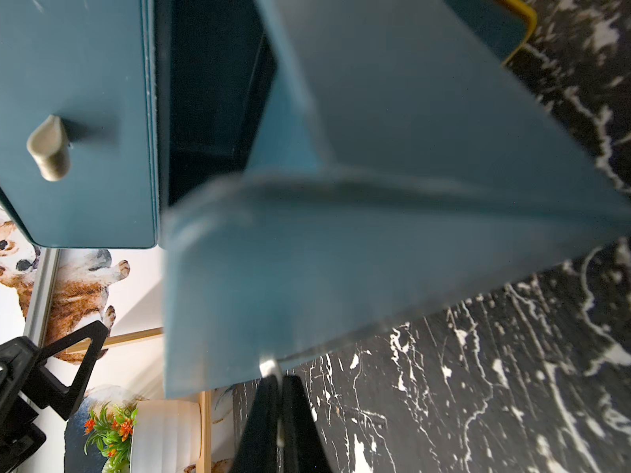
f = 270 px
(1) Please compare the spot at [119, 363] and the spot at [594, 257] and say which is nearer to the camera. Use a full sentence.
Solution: Of the two, the spot at [119, 363] and the spot at [594, 257], the one nearest the camera is the spot at [594, 257].
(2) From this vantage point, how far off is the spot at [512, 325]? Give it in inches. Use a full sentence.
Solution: The spot at [512, 325] sits 5.2 in from the camera.
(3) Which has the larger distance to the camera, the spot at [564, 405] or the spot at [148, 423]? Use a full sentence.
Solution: Ranking the spot at [564, 405] and the spot at [148, 423] by depth, the farther comes out as the spot at [148, 423].
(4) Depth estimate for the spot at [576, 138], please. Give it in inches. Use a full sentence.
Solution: The depth at the spot at [576, 138] is 4.7 in.
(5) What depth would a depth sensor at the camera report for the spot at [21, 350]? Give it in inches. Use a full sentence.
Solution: The spot at [21, 350] sits 5.6 in from the camera.
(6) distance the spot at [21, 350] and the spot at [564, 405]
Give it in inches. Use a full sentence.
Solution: The actual distance between the spot at [21, 350] and the spot at [564, 405] is close to 11.1 in.
